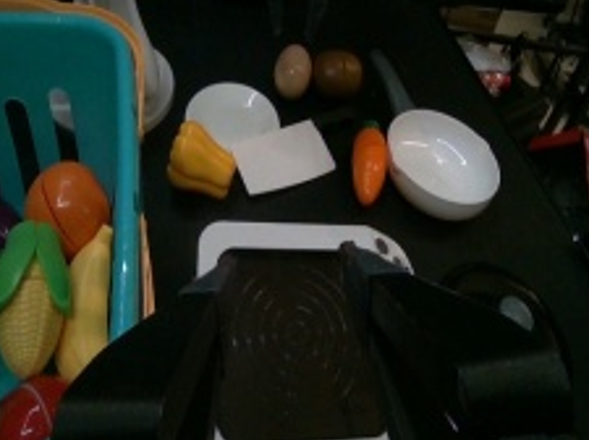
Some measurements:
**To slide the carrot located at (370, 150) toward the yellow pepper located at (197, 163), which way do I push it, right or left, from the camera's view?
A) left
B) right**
A

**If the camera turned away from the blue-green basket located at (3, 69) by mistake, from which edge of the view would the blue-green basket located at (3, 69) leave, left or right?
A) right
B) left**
B

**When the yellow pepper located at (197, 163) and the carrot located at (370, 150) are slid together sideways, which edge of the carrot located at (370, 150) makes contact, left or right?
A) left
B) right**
A

